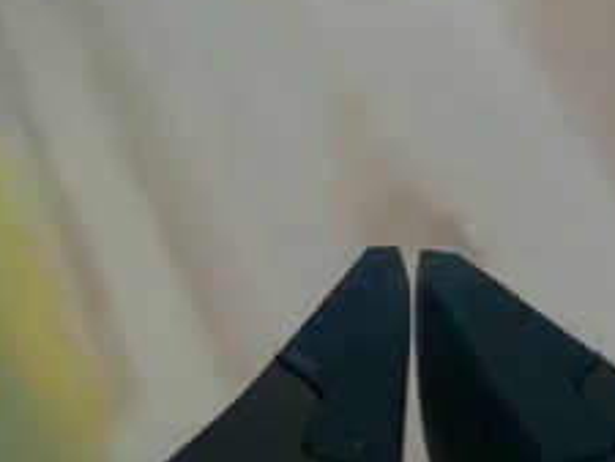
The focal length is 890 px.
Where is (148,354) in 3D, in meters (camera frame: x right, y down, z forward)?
(-0.064, 0.049, 0.371)

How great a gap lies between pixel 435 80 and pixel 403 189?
34 millimetres

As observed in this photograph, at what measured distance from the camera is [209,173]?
1.080 feet

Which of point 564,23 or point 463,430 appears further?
point 564,23

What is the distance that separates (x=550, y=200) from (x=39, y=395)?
0.301m

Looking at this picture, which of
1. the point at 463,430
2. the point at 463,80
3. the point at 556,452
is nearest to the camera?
the point at 556,452

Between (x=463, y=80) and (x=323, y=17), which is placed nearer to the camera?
(x=463, y=80)

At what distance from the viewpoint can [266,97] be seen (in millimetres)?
302

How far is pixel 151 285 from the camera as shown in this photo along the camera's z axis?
364 mm

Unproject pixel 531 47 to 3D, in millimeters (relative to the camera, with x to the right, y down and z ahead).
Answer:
(59, -48, 227)

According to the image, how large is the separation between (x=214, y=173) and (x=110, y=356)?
112mm

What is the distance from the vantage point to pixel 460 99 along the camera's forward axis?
245mm

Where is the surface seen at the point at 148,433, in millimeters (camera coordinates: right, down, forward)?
(-65, 82, 378)

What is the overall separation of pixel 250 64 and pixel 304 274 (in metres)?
0.075

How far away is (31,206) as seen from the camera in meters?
0.428

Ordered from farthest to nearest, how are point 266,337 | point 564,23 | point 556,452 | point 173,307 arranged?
point 173,307 → point 266,337 → point 564,23 → point 556,452

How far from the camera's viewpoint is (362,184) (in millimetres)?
275

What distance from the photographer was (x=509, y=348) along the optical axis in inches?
3.10

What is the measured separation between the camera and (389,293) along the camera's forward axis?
3.61 inches

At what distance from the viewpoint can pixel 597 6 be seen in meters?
0.212

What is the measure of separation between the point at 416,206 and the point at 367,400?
19.5cm

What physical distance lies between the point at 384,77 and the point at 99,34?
157 mm

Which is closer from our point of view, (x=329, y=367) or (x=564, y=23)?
(x=329, y=367)
